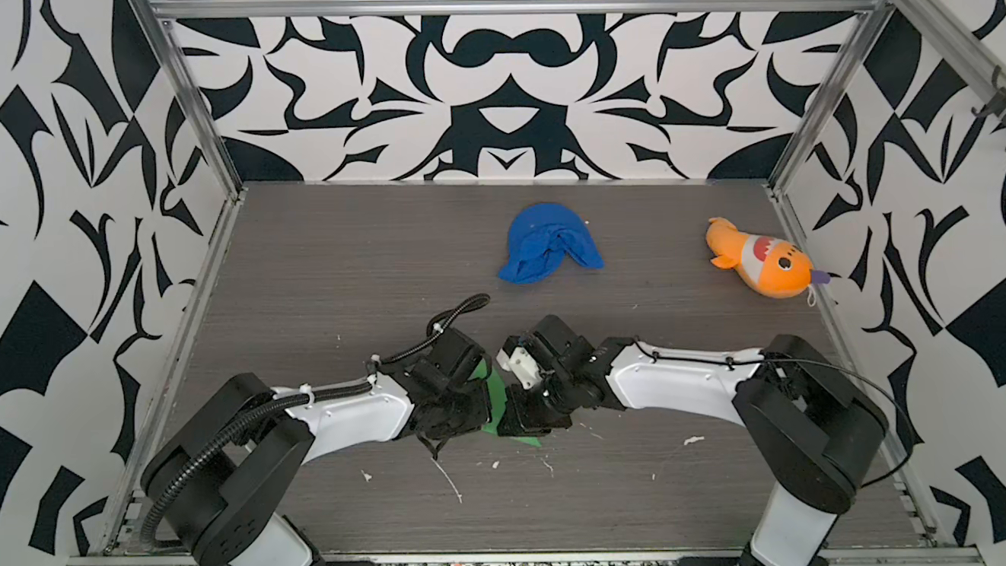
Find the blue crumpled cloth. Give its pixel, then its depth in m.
(537, 242), 1.068 m
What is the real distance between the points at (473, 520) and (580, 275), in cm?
46.8
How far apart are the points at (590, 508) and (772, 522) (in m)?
0.282
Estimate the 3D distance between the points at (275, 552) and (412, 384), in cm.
21.5
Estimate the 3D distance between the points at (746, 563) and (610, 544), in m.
0.185
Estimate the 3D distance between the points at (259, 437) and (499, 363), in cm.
44.2
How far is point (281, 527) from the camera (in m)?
0.575
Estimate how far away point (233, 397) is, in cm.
48.4
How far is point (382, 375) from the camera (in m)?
0.657
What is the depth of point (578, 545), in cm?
79.5
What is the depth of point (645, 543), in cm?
80.1
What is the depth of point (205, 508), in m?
0.441
